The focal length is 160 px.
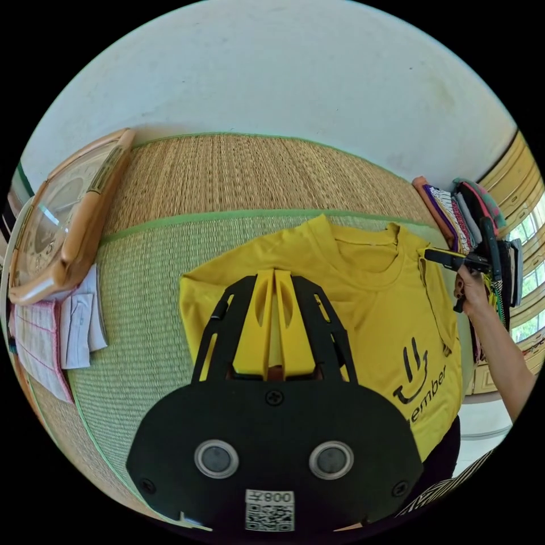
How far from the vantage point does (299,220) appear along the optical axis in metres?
0.34

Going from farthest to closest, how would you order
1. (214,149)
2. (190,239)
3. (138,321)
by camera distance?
(214,149) > (190,239) > (138,321)

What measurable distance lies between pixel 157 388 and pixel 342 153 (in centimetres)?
97.1

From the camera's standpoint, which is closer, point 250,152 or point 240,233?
point 240,233

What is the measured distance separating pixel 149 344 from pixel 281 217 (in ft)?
1.16

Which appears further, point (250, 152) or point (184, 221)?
point (250, 152)

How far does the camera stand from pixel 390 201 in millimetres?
526

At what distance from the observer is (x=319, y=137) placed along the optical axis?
538 mm

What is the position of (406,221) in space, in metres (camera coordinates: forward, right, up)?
(0.520, 0.575, 0.242)

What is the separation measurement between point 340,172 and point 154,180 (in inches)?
23.39

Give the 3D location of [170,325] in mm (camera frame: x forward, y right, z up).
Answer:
(217, -167, -77)

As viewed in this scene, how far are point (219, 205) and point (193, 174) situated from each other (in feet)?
0.45

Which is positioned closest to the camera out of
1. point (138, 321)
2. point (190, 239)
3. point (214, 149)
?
point (138, 321)

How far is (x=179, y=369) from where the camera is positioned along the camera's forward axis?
199 mm

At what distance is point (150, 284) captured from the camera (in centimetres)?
22.6

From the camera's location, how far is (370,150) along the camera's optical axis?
0.62m

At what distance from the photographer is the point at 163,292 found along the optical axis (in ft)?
0.75

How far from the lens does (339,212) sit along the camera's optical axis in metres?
0.40

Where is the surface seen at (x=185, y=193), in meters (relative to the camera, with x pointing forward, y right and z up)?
(0.299, -0.201, 0.188)

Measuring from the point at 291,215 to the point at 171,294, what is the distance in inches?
11.49

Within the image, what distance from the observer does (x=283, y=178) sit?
38.6 cm

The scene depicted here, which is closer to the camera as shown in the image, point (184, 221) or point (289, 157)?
point (184, 221)

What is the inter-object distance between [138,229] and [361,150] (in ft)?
3.38
